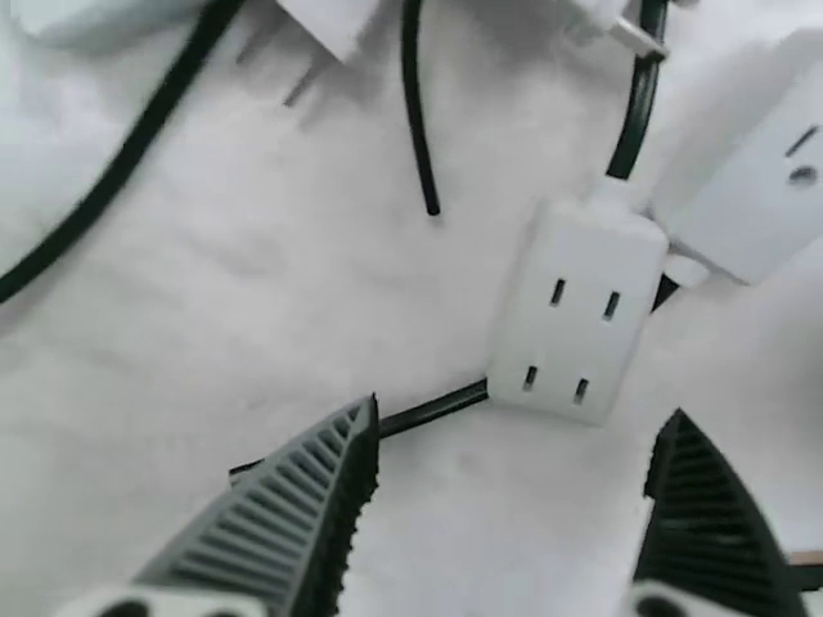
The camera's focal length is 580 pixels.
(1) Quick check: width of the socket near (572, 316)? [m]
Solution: About 0.032 meters.
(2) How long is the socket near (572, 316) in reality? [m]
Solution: About 0.056 meters.
